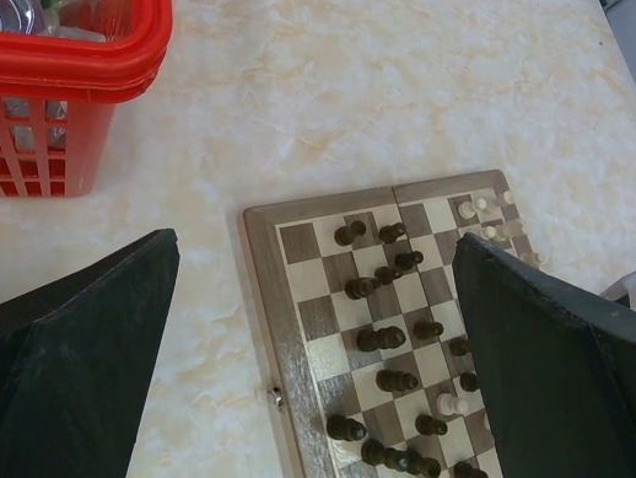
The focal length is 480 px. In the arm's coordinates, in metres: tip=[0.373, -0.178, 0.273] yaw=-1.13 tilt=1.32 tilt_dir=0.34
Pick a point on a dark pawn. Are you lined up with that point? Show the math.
Dark pawn: at (343, 429)
Where the gripper would land if lowered straight down: (191, 337)
Gap right in the image: about 0.107 m
Gap up in the image: about -0.062 m
Image right, in the arm's axes = (cos(yaw), sin(yaw)) = (cos(-1.13), sin(-1.13)) = (0.427, -0.904)
Image up, in the arm's axes = (-sin(yaw), cos(yaw)) = (0.904, 0.427)
Move = gap right * image right + gap up * image up = 0.107 * (0.427, -0.904) + (-0.062) * (0.904, 0.427) = (-0.010, -0.123) m
New position = tip + move = (0.373, -0.178) + (-0.010, -0.123) = (0.363, -0.301) m
Distance to move = sqrt((-0.010)^2 + (-0.123)^2) = 0.123 m
Lined up (within 0.02 m)? 0.123 >= 0.02, so no
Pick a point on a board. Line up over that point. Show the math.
Board: at (325, 379)
Where the gripper would land if lowered straight down: (191, 337)
Gap right in the image: about 0.102 m
Gap up in the image: about -0.028 m
Image right, in the arm's axes = (cos(yaw), sin(yaw)) = (cos(-1.13), sin(-1.13)) = (0.427, -0.904)
Image up, in the arm's axes = (-sin(yaw), cos(yaw)) = (0.904, 0.427)
Move = gap right * image right + gap up * image up = 0.102 * (0.427, -0.904) + (-0.028) * (0.904, 0.427) = (0.018, -0.104) m
New position = tip + move = (0.373, -0.178) + (0.018, -0.104) = (0.391, -0.282) m
Distance to move = sqrt(0.018^2 + (-0.104)^2) = 0.106 m
Already lined up (within 0.02 m)? 0.106 >= 0.02, so no
